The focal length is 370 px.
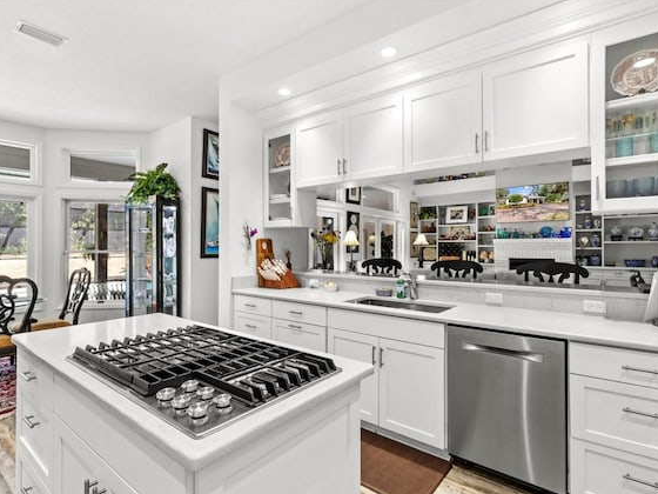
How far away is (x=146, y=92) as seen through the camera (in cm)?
374

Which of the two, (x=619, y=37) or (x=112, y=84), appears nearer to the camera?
(x=619, y=37)

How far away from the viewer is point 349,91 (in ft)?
9.86

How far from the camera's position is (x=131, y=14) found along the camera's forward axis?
8.16 ft

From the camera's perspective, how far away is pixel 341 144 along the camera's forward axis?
3.13 meters

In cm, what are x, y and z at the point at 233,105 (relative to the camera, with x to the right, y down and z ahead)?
(-88, -130, 338)

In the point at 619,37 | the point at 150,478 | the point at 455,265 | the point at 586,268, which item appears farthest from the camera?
the point at 455,265

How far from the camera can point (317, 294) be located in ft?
10.1

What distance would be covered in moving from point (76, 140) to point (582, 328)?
588cm

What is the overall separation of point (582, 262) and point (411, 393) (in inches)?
56.4

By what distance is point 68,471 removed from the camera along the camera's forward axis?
1183 millimetres

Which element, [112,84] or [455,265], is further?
[112,84]

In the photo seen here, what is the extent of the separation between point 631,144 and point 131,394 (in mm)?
2535

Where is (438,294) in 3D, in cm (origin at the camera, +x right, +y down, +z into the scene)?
(83, 36, 275)

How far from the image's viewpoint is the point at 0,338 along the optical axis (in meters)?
3.31

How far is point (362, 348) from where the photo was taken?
8.01 ft

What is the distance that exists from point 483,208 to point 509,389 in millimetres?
1425

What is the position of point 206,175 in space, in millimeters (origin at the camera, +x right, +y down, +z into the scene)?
(-1514, -878, 4567)

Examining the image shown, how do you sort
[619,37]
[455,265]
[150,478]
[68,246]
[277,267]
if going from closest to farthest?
[150,478]
[619,37]
[455,265]
[277,267]
[68,246]

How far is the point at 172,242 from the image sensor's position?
4.41m

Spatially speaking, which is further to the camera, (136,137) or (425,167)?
(136,137)

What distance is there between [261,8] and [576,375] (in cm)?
278

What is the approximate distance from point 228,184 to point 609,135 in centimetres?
285
